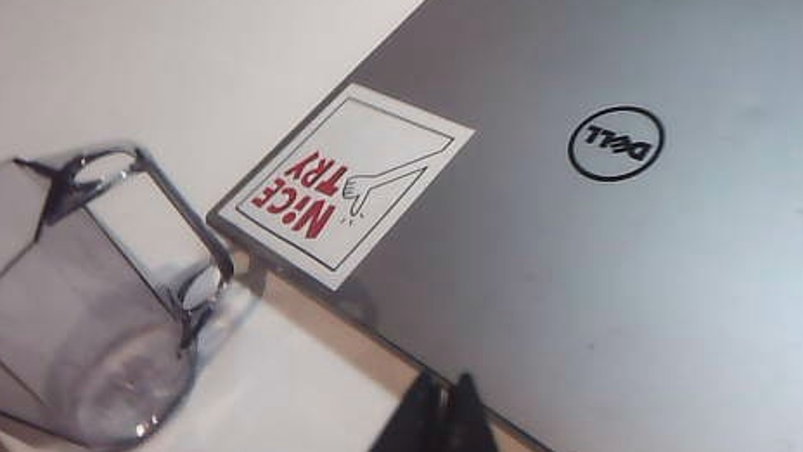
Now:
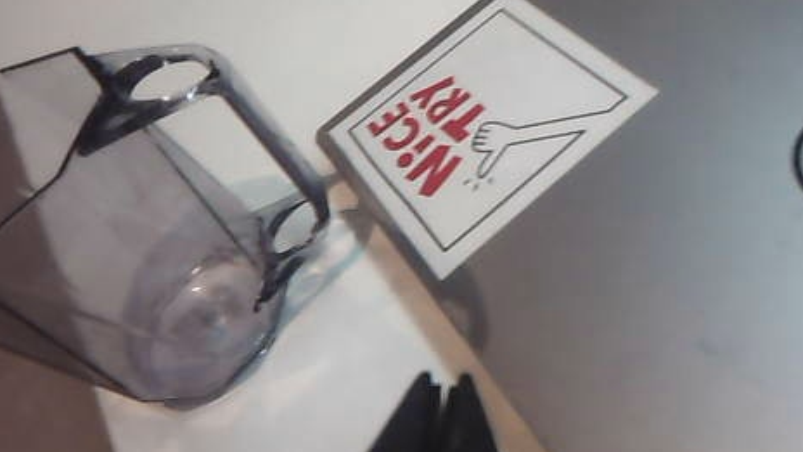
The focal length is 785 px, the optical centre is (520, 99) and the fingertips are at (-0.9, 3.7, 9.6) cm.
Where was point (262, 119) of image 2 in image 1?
[179, 191]
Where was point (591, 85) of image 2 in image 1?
[425, 136]
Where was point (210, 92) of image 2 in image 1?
[139, 170]
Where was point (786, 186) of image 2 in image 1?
[566, 170]
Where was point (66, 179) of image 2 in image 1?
[39, 244]
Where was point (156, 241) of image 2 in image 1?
[88, 312]
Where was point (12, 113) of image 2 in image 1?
out of view
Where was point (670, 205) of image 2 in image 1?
[494, 201]
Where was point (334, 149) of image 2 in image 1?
[226, 224]
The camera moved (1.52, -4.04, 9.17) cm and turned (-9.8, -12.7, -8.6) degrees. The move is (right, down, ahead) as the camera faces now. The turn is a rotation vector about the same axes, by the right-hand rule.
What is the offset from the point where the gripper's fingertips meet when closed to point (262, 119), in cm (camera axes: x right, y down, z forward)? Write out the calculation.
In image 1: (179, 191)
Lens distortion: small
Corrected for the turn = (179, 191) rotated by (9.8, 12.7, 8.6) degrees = (371, 19)
Shift in x = 371 − 262 = 109 px
Pixels from centre = 371 − 520 = -149 px
Depth = (focal length × move right − pixels from centre × move ahead) ÷ shift = (785 × 1.52 − (-149) × 9.17) ÷ 109 = (1193.2 − (-1366.33)) ÷ 109 = 2559.53 ÷ 109 = 23.5 cm
Right of the camera = (x − centre x) × depth ÷ focal length = (262 − 520) × 23.5 ÷ 785 = -7.7 cm
Down from the camera = (y − centre y) × depth ÷ focal length = (119 − 99) × 23.5 ÷ 785 = 0.6 cm
From the fingertips = (right, down, depth) − fingertips = (-7.7, 0.6, 23.5) − (-0.9, 3.7, 9.6) = (-6.8, -3.1, 13.9) cm
If I closed now, would that point be between the fingertips? no
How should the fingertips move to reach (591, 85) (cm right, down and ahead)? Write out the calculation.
In image 1: (425, 136)
Lens distortion: small
Corrected for the turn = (425, 136) rotated by (9.8, 12.7, 8.6) degrees = (605, 0)
Shift in y = 0 − 85 = -85 px
Pixels from centre = 0 − 99 = -99 px
Depth = (focal length × move down − pixels from centre × move ahead) ÷ shift = (785 × (-4.04) − (-99) × 9.17) ÷ (-85) = (-3171.4 − (-907.83)) ÷ (-85) = -2263.57 ÷ (-85) = 26.6 cm
Right of the camera = (x − centre x) × depth ÷ focal length = (591 − 520) × 26.6 ÷ 785 = 2.4 cm
Down from the camera = (y − centre y) × depth ÷ focal length = (85 − 99) × 26.6 ÷ 785 = -0.5 cm
From the fingertips = (right, down, depth) − fingertips = (2.4, -0.5, 26.6) − (-0.9, 3.7, 9.6) = (3.3, -4.2, 17.0) cm
If I closed now, would that point be between the fingertips? no
